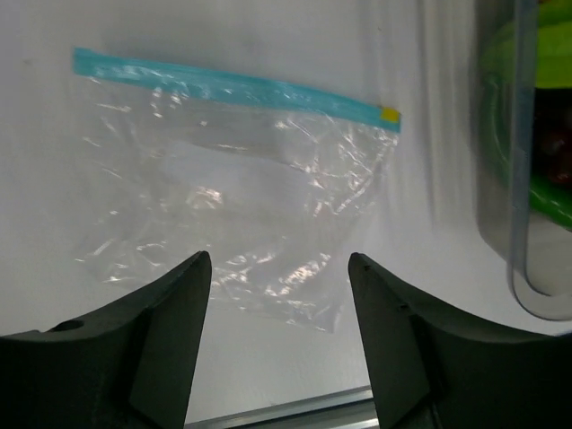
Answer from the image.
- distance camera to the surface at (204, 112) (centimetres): 26.0
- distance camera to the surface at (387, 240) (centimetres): 29.7
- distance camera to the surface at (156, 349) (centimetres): 8.5
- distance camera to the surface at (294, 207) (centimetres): 28.4
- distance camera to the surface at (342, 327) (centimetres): 31.8
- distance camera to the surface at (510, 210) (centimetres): 20.5
